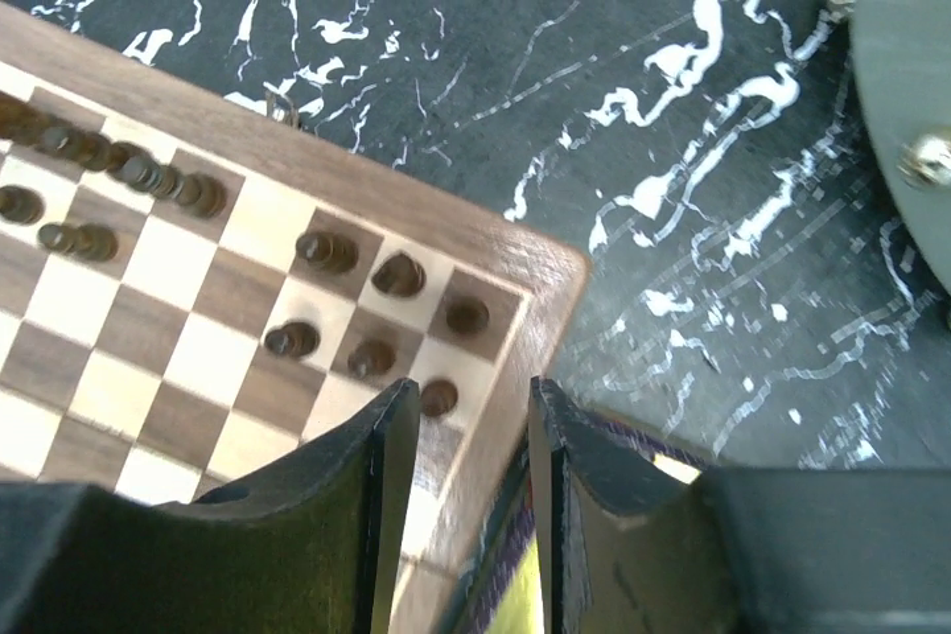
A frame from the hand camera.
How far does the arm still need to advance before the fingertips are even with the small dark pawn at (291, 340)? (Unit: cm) 4.8
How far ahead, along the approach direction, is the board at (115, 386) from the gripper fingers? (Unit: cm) 4.9
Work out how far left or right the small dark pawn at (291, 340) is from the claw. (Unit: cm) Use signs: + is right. -6.8
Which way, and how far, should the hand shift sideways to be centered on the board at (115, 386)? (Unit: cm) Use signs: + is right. -14.9
